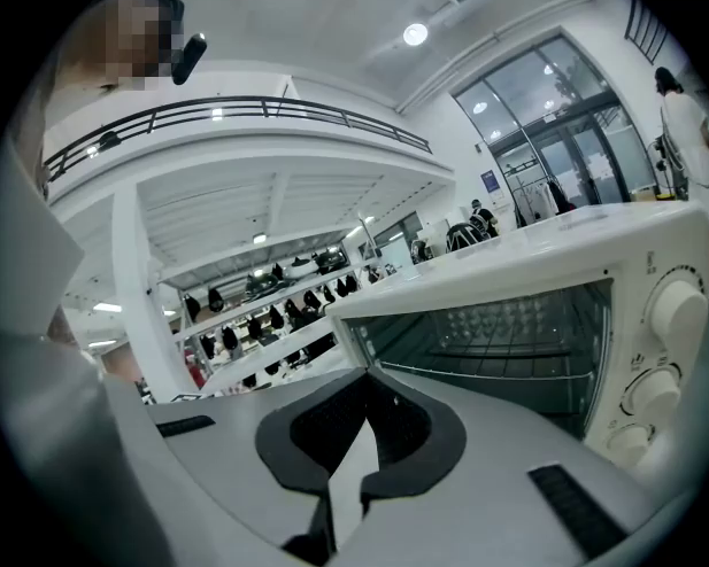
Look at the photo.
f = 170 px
For point <241, 165> versus point <299, 139>, closer to the camera is point <241, 165>.
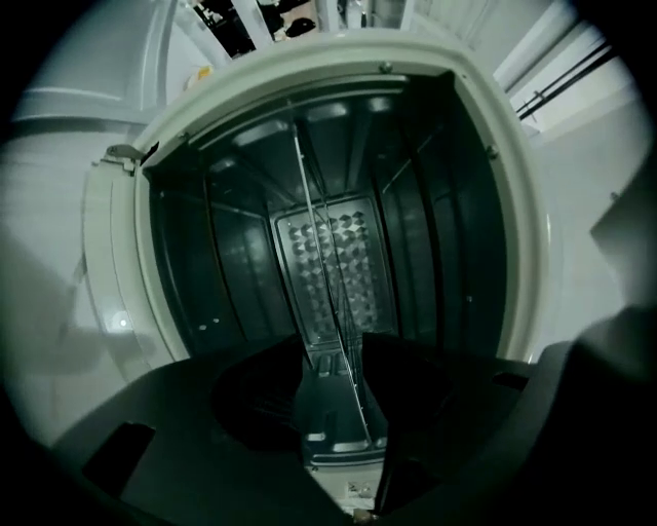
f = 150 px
For point <205, 178> versus point <455, 151>, closer to the camera is point <455, 151>.
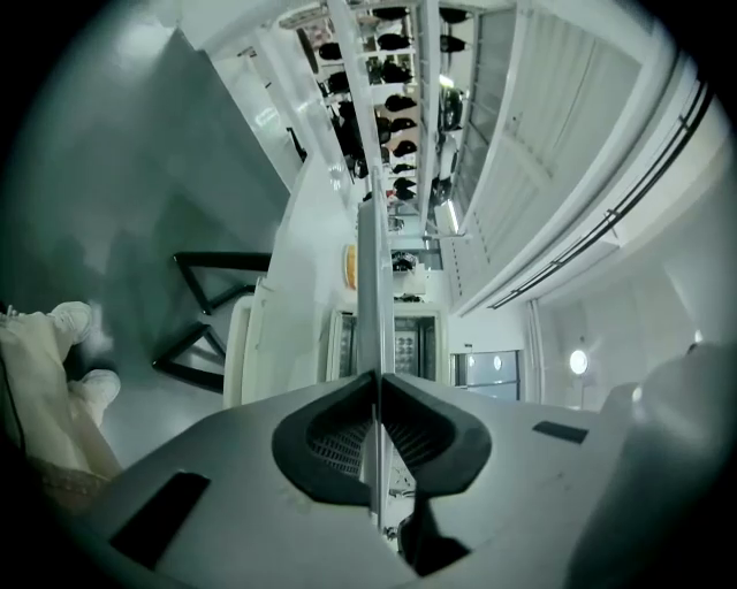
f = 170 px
For point <439, 314> versus point <448, 170>, closer to the camera is point <439, 314>.
